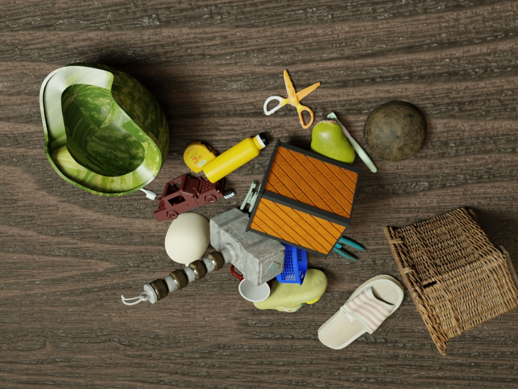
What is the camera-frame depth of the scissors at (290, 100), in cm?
97.5
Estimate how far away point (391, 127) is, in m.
0.922
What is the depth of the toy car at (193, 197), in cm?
108.5
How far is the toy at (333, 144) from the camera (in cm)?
97.9
